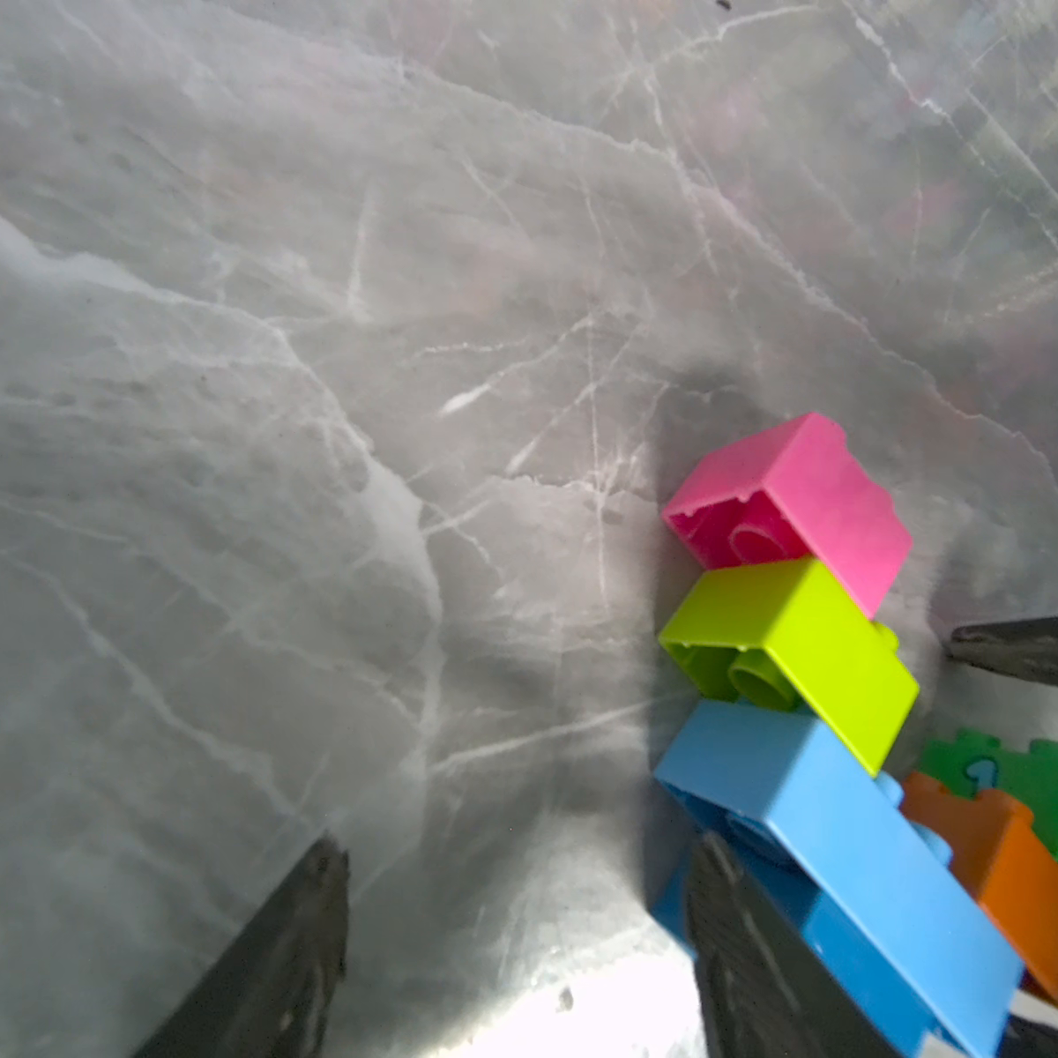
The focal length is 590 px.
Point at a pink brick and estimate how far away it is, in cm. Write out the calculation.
Position in the image: (801, 503)
Edges: (777, 561), (821, 415)
Apparent size = sqrt((821 - 777)**2 + (561 - 415)**2) = 152 px
Real size ~ 2.5 cm
Distance from the camera = focal length * real size / apparent size = 590 * 2.5 / 152 = 9.7 cm
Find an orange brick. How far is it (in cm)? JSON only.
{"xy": [1013, 871], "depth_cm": 10.4}
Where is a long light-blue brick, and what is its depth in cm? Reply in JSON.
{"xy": [856, 860], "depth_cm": 9.1}
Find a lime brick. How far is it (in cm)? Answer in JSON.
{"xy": [801, 651], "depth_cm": 9.4}
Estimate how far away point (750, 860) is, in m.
0.10
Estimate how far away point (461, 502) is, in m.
0.11
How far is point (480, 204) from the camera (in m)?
0.12
